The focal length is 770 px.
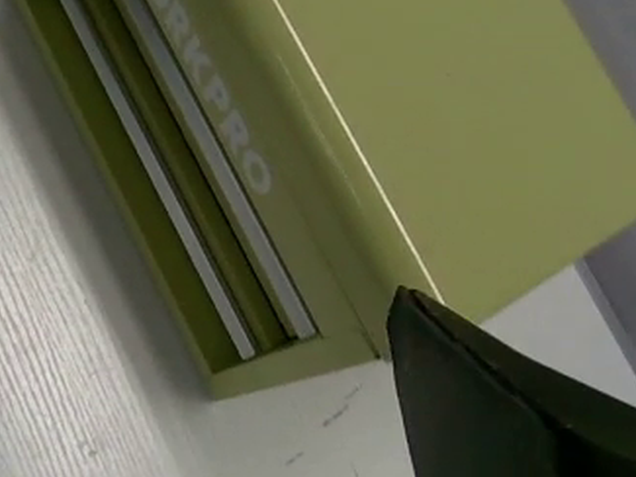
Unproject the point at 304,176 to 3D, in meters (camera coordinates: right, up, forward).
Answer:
(-0.005, 0.022, 0.269)

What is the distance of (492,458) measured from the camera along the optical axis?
103 mm

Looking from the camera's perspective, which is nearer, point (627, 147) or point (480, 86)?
point (480, 86)

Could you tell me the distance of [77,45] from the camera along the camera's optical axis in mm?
422

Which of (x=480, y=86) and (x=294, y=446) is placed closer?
(x=480, y=86)

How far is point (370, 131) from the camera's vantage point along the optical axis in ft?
0.864

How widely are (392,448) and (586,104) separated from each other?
0.243 metres

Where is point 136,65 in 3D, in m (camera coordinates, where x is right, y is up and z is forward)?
(-0.090, 0.085, 0.367)

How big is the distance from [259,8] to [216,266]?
0.142 metres

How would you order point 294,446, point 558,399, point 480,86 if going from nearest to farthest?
point 558,399 → point 480,86 → point 294,446

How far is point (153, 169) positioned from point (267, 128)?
0.112 meters

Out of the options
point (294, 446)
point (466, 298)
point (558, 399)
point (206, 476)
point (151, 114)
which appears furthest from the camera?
point (294, 446)

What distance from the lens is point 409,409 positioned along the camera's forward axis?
0.144 meters

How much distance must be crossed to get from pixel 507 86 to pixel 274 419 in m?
0.234

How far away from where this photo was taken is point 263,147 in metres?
0.282

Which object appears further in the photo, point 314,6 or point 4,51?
point 4,51

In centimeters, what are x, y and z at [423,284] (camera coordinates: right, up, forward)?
(3.3, -1.5, 25.5)

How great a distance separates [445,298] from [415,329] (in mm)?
120

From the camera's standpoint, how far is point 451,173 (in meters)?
0.273

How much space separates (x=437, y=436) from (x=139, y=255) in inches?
12.80

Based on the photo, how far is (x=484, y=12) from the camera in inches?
11.91

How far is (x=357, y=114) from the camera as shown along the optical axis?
0.263m

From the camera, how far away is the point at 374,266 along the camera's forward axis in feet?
0.845
